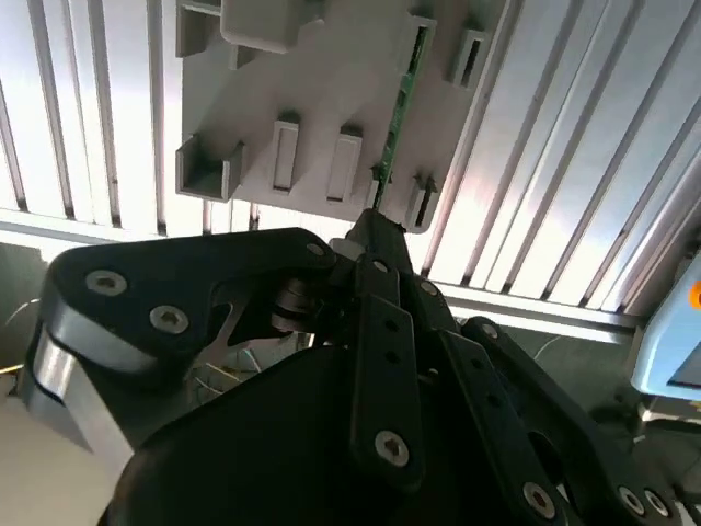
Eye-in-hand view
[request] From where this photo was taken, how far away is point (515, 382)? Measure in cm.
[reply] roughly 11.0 centimeters
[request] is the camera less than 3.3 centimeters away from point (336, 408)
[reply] no
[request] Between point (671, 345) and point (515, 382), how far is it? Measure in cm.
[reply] roughly 37.2 centimeters
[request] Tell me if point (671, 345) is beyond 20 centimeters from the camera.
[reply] yes
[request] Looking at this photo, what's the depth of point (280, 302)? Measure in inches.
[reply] roughly 4.4 inches
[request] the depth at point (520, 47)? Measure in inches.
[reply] roughly 11.8 inches
